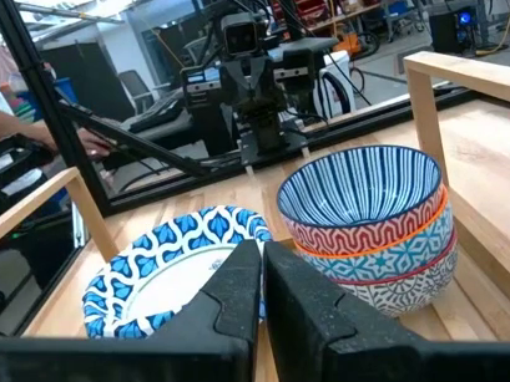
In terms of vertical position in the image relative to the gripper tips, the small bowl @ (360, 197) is further up.
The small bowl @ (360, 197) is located 27 cm from the end effector's fingertips.
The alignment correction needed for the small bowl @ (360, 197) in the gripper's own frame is 11 cm to the right and 8 cm down.
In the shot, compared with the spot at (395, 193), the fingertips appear lower.
